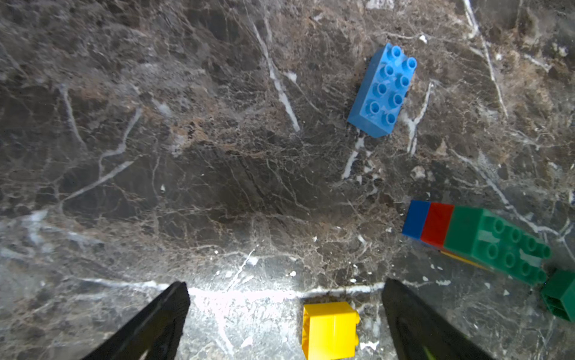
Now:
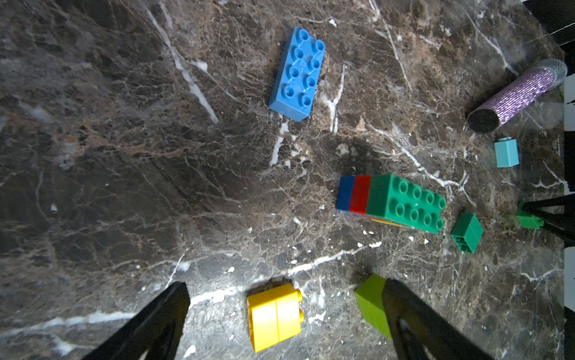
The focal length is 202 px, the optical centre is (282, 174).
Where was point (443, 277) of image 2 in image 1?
[524, 341]
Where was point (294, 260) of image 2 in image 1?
[353, 279]
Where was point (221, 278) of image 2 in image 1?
[283, 280]
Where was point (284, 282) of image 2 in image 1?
[341, 299]
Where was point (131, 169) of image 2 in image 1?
[222, 164]
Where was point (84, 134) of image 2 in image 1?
[192, 129]
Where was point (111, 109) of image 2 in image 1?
[214, 110]
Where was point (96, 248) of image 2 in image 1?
[187, 228]
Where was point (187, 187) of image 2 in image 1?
[265, 187]
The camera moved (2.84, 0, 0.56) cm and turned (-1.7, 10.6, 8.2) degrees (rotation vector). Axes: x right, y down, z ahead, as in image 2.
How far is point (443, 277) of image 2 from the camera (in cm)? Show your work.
Same point in image 1: (524, 341)
Lens distortion: small, but non-square pixels can throw off triangulation
Depth ≈ 26.4 cm
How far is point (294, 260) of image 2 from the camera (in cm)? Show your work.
Same point in image 1: (353, 279)
Lens distortion: small, but non-square pixels can throw off triangulation
Depth ≈ 17.9 cm
